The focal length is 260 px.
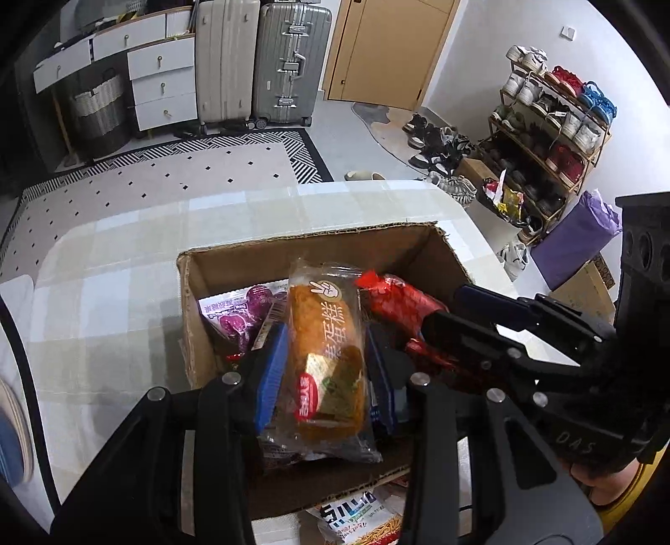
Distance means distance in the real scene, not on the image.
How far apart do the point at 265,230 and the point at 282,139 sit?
132.8 cm

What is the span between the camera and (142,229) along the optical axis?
258 millimetres

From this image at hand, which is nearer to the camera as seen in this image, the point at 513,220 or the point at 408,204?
the point at 408,204

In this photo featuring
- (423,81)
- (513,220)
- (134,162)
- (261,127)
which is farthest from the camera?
(423,81)

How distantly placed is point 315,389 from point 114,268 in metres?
0.271

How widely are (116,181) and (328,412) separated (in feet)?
5.030

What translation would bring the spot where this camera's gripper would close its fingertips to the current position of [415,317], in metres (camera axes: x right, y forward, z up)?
(0.057, 0.030, 0.002)

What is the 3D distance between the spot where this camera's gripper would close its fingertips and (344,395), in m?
0.038

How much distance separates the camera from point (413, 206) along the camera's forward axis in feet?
1.263

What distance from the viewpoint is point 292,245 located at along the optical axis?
6.76 inches

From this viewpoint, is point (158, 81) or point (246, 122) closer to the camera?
point (158, 81)

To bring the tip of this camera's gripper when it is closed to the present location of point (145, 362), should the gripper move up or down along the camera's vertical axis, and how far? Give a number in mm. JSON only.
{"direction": "down", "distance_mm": 50}

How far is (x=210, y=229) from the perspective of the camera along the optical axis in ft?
0.916

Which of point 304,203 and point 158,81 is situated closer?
point 304,203

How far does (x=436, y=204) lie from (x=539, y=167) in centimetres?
157.3

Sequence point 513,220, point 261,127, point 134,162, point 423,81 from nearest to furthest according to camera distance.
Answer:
point 513,220, point 134,162, point 261,127, point 423,81

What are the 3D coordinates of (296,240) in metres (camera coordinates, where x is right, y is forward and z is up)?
(-0.021, 0.169, 0.018)

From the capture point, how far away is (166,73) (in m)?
0.887

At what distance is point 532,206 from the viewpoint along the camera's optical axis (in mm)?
1246

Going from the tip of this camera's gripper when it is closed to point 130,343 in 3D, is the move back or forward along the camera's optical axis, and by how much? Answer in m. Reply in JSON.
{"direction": "forward", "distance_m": 0.052}

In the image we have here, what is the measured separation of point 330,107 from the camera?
1856 mm

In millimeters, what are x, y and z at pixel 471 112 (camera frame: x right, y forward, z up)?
(1329, 1807, 1440)

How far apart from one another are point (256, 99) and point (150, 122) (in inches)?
26.32

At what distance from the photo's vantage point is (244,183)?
1103mm

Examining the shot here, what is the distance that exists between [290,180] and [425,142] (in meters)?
1.275

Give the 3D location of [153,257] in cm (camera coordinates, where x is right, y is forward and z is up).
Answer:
(-19.5, 24.0, 1.1)

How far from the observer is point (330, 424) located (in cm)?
9.2
